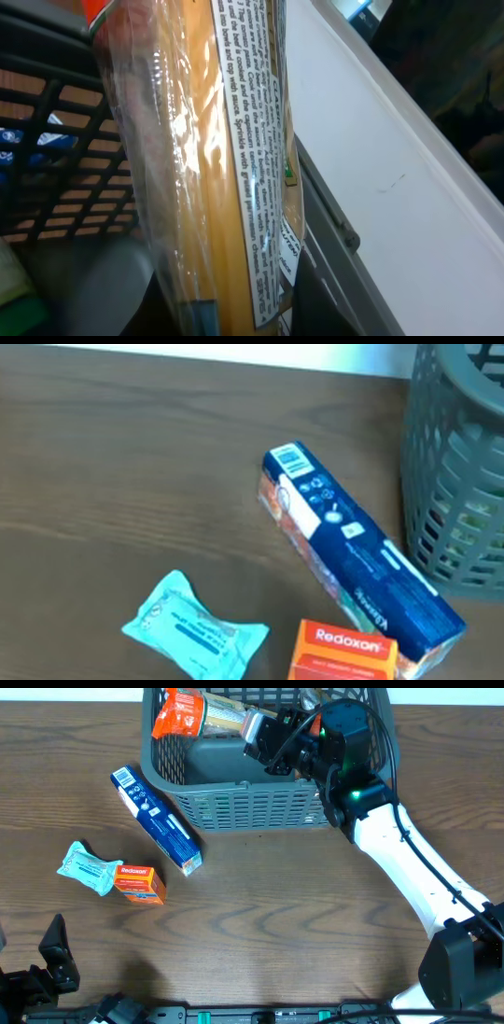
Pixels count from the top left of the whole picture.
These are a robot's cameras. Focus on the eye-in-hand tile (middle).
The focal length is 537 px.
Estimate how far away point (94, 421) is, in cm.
72.4
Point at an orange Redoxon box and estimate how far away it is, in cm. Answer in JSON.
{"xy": [338, 677], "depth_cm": 36.5}
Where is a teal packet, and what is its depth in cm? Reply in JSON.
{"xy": [194, 631], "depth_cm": 49.4}
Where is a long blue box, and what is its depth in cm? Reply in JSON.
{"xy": [362, 561], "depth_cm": 49.8}
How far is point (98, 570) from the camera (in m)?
0.584
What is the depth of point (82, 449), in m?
0.694
